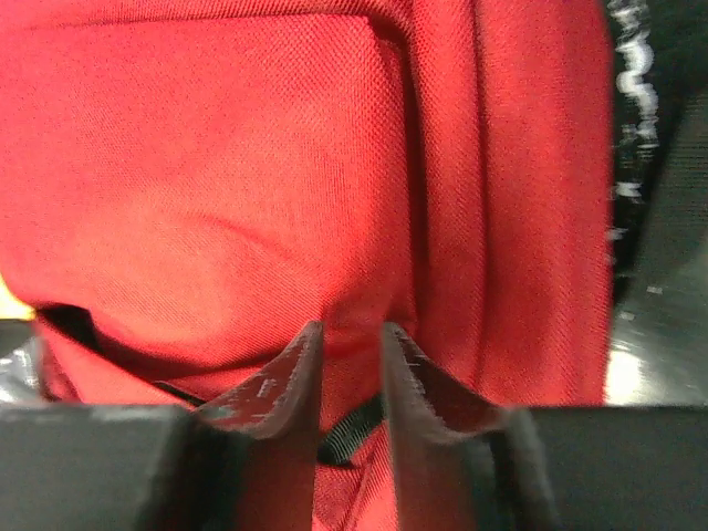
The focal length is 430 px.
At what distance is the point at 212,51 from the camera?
125 mm

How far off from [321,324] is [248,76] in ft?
0.247

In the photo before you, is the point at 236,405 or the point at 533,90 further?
the point at 533,90

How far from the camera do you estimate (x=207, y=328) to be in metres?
0.161

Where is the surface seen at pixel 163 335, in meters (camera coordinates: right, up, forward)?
(-0.079, -0.026, 0.173)

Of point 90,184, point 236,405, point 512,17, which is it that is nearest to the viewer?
point 236,405

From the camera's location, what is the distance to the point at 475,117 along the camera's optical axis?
0.400 ft

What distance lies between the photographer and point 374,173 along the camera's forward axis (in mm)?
119

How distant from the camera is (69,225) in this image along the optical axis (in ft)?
0.560

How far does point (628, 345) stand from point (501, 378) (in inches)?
2.23

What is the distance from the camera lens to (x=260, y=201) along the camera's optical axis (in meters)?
0.132

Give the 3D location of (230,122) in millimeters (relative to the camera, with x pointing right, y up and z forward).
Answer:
(-38, 44, 128)

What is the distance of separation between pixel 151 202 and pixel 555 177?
13.1 centimetres

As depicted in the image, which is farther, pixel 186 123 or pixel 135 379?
pixel 135 379

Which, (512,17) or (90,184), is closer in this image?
(512,17)

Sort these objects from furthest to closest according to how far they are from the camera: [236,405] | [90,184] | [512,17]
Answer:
[90,184] → [512,17] → [236,405]

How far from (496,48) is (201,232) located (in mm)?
106

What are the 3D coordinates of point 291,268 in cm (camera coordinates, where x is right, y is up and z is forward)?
(-2.1, 0.1, 13.7)

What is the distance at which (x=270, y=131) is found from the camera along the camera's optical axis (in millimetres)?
124

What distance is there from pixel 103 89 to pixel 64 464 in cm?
14.5

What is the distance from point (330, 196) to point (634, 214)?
0.114 metres

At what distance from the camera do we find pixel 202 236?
0.480 ft

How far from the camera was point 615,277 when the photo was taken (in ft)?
0.545
